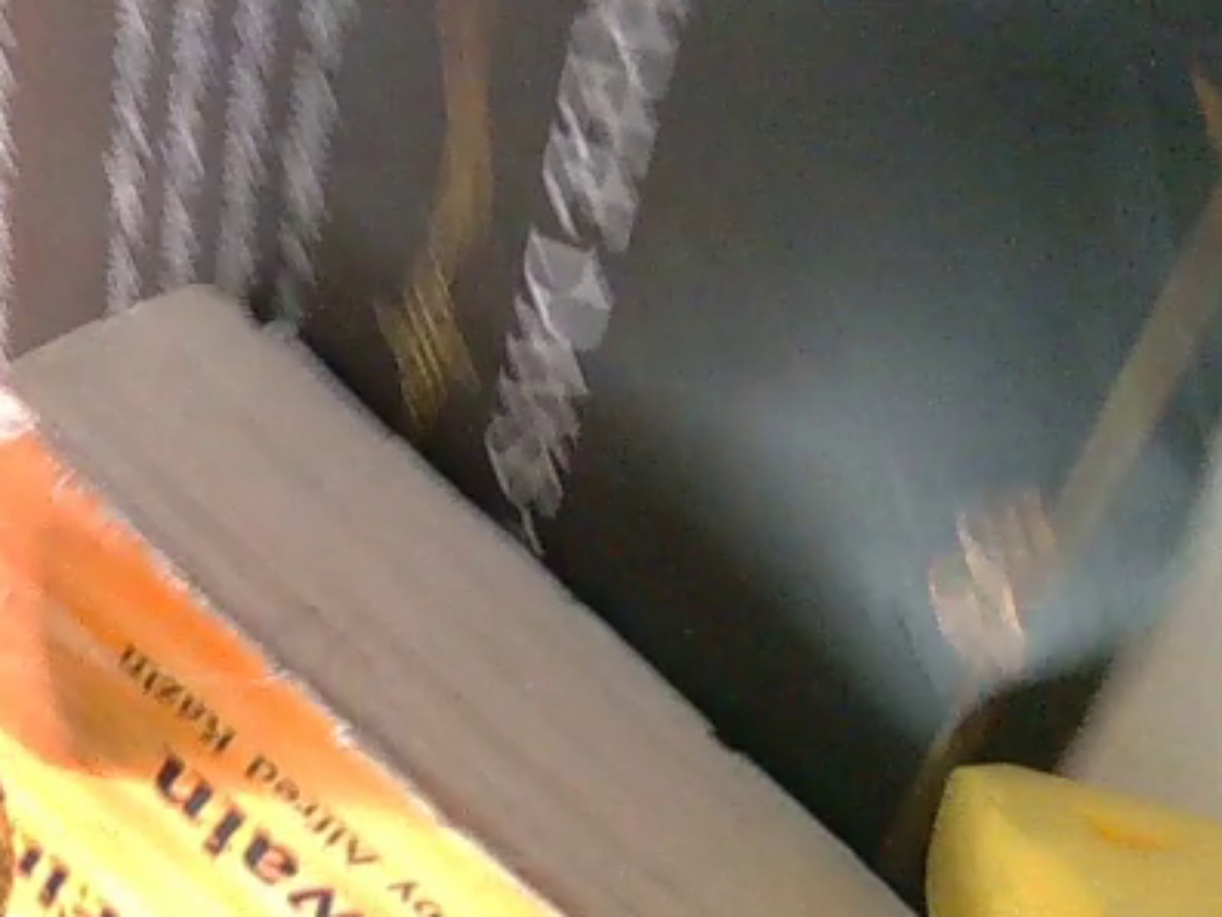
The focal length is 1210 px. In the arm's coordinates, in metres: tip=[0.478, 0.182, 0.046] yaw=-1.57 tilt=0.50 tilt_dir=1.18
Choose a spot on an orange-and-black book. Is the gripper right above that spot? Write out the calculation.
Orange-and-black book: pixel (245, 847)
Spot straight below the gripper: (470, 818)
Offset right in the image ~ -0.012 m
Offset up in the image ~ 0.001 m
Image right, in the arm's axes = (cos(yaw), sin(yaw)) = (cos(-1.57), sin(-1.57)) = (0.001, -1.000)
Image up, in the arm's axes = (-sin(yaw), cos(yaw)) = (1.000, 0.001)
Move = offset right * image right + offset up * image up = -0.012 * (0.001, -1.000) + 0.001 * (1.000, 0.001) = (0.001, 0.012) m
Target = tip + move = (0.478, 0.182) + (0.001, 0.012) = (0.479, 0.194) m
Length of the move = sqrt(0.001**2 + 0.012**2) = 0.012 m
Lined up (within 0.02 m)? 0.012 < 0.02, so yes
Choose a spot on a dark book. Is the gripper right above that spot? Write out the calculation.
Dark book: pixel (399, 106)
Spot straight below the gripper: (470, 818)
Offset right in the image ~ -0.012 m
Offset up in the image ~ 0.053 m
Image right, in the arm's axes = (cos(yaw), sin(yaw)) = (cos(-1.57), sin(-1.57)) = (0.001, -1.000)
Image up, in the arm's axes = (-sin(yaw), cos(yaw)) = (1.000, 0.001)
Move = offset right * image right + offset up * image up = -0.012 * (0.001, -1.000) + 0.053 * (1.000, 0.001) = (0.053, 0.012) m
Target = tip + move = (0.478, 0.182) + (0.053, 0.012) = (0.531, 0.194) m
Length of the move = sqrt(0.053**2 + 0.012**2) = 0.054 m
Lined up (within 0.02 m)? 0.054 >= 0.02, so no
